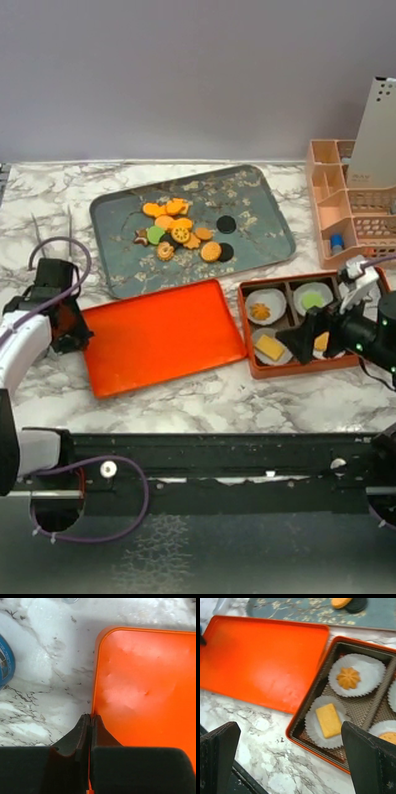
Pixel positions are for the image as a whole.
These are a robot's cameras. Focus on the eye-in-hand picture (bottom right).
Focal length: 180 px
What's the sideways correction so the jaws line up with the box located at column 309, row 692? right 3.0cm
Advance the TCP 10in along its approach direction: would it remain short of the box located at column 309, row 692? no
